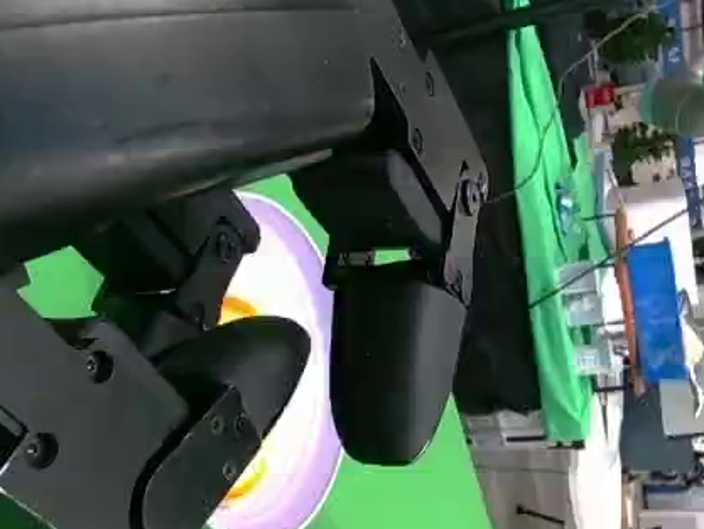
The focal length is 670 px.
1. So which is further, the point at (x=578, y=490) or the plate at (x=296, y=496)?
Probably the point at (x=578, y=490).
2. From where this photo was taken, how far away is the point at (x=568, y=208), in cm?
Roughly 114.6 cm from the viewpoint.
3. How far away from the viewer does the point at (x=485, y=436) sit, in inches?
Its depth is about 44.4 in.
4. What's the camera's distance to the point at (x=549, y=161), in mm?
I'd estimate 1070 mm.
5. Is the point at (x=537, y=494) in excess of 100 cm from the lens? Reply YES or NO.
YES.
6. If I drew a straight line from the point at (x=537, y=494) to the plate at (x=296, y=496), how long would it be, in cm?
308.3 cm or so.
